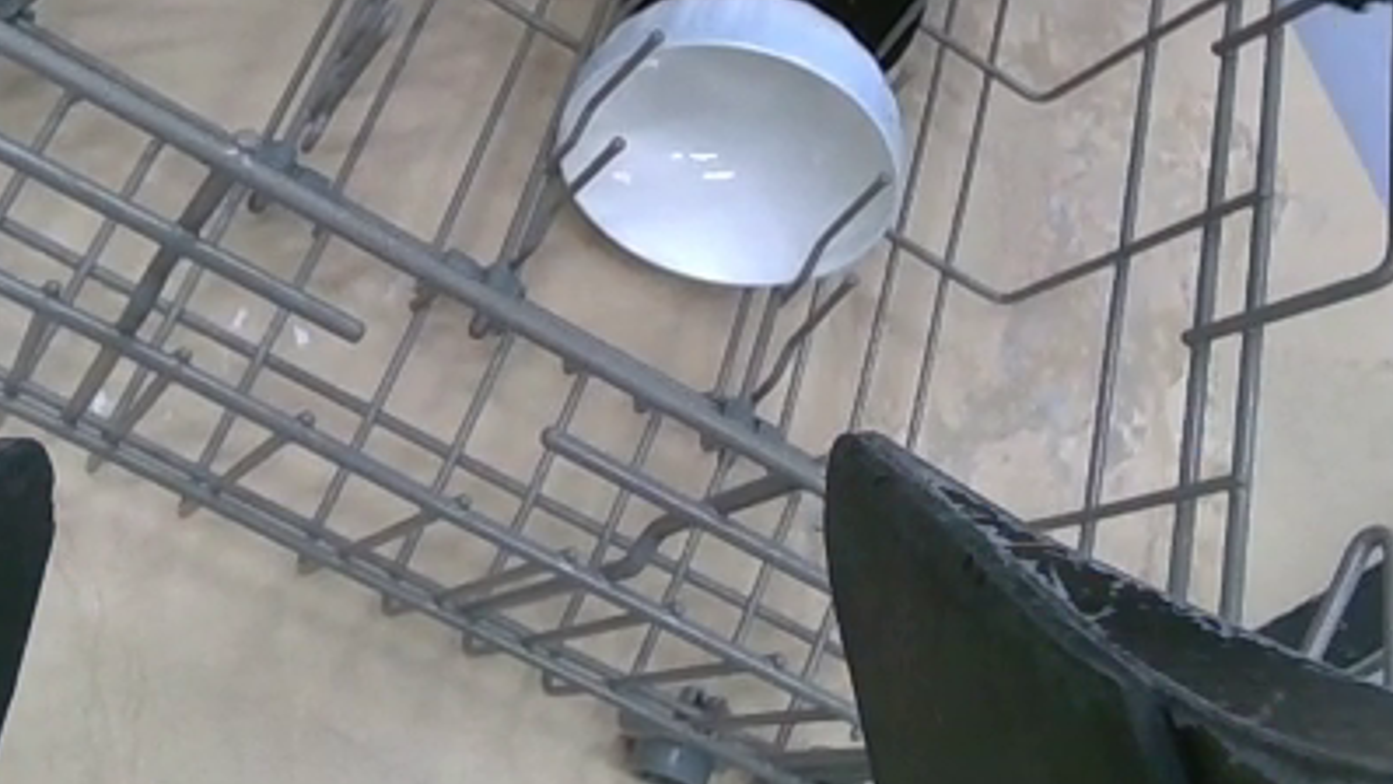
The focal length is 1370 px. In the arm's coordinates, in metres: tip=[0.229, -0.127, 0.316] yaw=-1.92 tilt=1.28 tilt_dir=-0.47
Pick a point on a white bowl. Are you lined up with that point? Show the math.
White bowl: pixel (761, 120)
Going straight down, the gripper lands at: (81, 711)
Offset right in the picture ≈ 0.199 m
Offset up in the picture ≈ 0.200 m
Picture right, in the arm's axes = (cos(yaw), sin(yaw)) = (cos(-1.92), sin(-1.92)) = (-0.342, -0.940)
Picture up, in the arm's axes = (-sin(yaw), cos(yaw)) = (0.940, -0.342)
Move = offset right * picture right + offset up * picture up = 0.199 * (-0.342, -0.940) + 0.200 * (0.940, -0.342) = (0.120, -0.255) m
New position = tip + move = (0.229, -0.127) + (0.120, -0.255) = (0.349, -0.382) m
Length of the move = sqrt(0.120^2 + (-0.255)^2) = 0.282 m
Lined up (within 0.02 m)? 0.282 >= 0.02, so no
